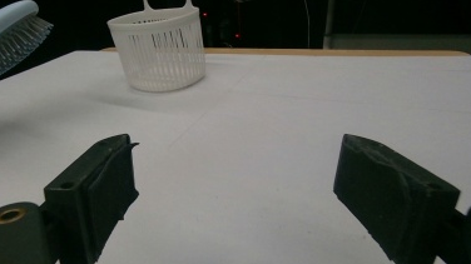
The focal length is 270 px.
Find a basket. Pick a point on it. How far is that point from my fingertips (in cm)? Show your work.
Where the fingertips would meet: at (234, 158), depth ≈ 11.2 cm
Basket: at (160, 45), depth ≈ 34.0 cm
Ahead = object depth − fingertip depth = 34.0 − 11.2 = 22.8 cm
Right of the fingertips ≈ -7.3 cm
Down from the fingertips ≈ -12.8 cm
Distance = √(ahead² + right² + down²) = √(22.8² + (-7.3)² + (-12.8)²) = 27.1 cm
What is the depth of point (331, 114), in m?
0.274
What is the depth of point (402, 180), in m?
0.070
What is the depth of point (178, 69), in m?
0.365
